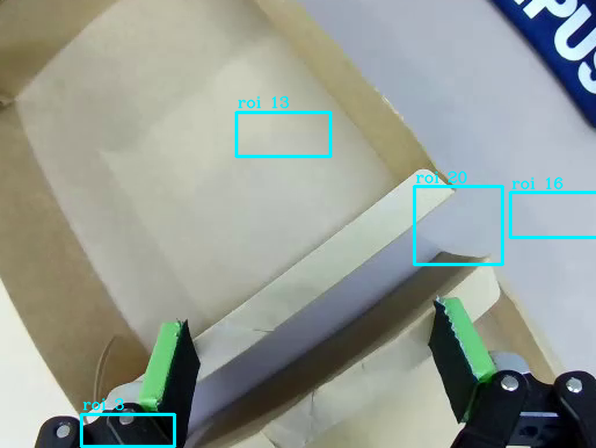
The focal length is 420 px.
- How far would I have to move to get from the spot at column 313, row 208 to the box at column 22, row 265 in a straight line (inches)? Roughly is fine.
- about 7 inches
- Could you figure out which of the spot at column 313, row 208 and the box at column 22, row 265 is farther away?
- the spot at column 313, row 208
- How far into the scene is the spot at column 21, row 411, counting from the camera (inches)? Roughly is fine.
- about 6 inches
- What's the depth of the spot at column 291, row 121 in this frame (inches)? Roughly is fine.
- about 10 inches
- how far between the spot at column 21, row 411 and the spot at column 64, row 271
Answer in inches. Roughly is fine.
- about 4 inches
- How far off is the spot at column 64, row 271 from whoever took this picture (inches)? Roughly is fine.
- about 9 inches
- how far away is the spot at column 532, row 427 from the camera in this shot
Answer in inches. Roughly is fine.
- about 3 inches
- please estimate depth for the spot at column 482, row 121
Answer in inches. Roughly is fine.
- about 9 inches
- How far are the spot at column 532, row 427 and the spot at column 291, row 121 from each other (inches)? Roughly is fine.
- about 8 inches
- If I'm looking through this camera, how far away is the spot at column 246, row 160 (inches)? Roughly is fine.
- about 10 inches
